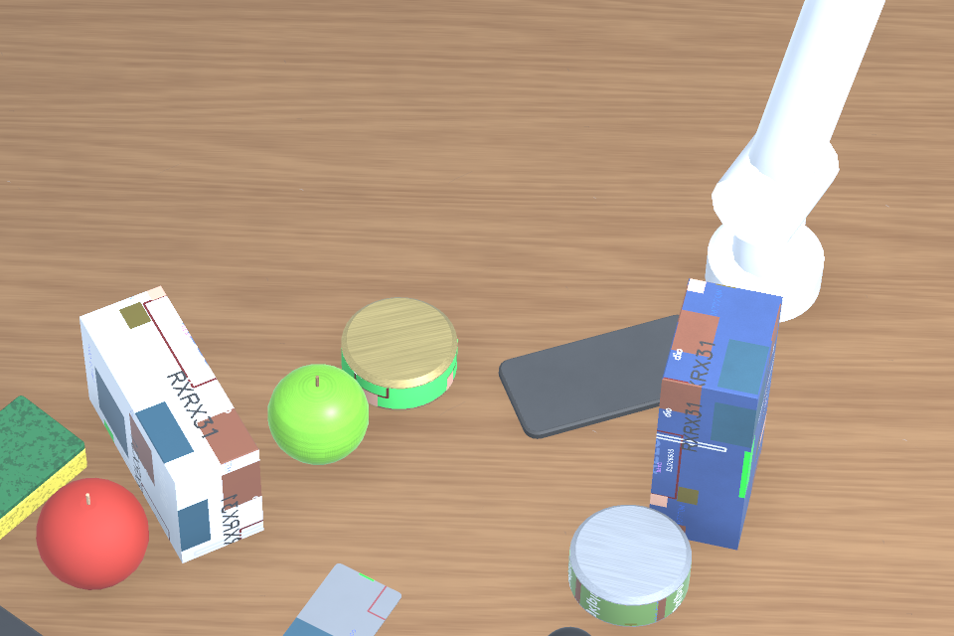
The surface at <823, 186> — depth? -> 7.8 feet.
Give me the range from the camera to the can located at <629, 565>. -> 7.4 feet.
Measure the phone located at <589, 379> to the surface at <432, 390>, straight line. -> 0.4 feet.
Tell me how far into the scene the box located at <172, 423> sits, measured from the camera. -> 7.4 feet.
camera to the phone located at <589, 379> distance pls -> 7.9 feet.
